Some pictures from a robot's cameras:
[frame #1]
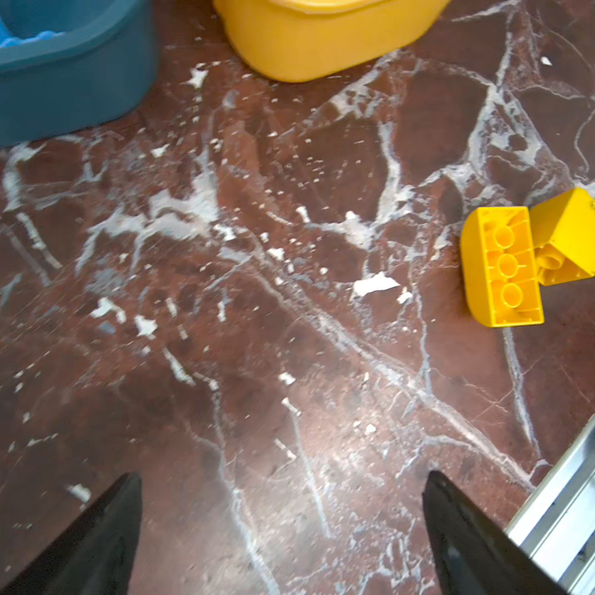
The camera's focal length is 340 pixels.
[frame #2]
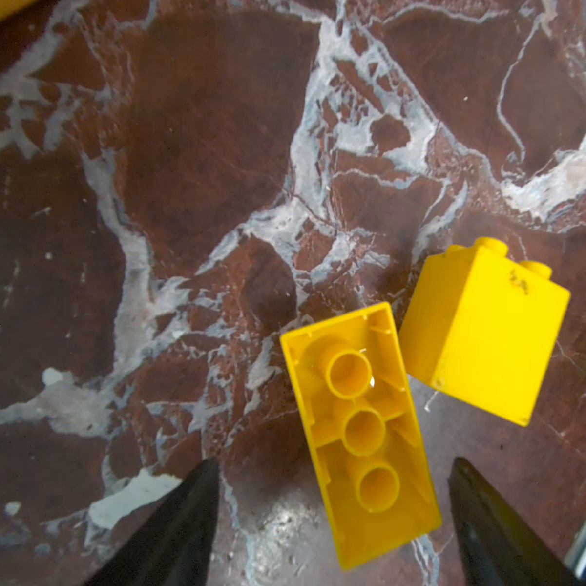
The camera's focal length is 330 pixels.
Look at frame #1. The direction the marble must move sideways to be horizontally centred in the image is right.
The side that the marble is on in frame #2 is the left.
